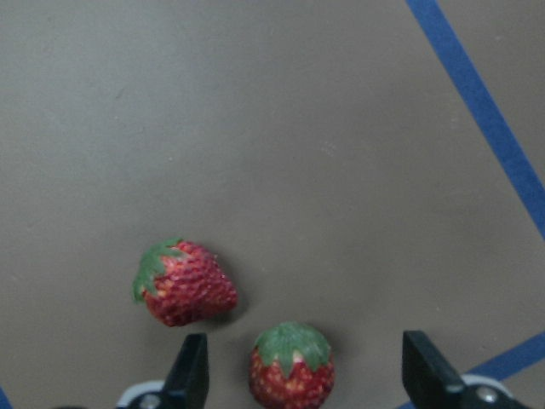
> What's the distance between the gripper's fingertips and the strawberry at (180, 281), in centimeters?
5.9
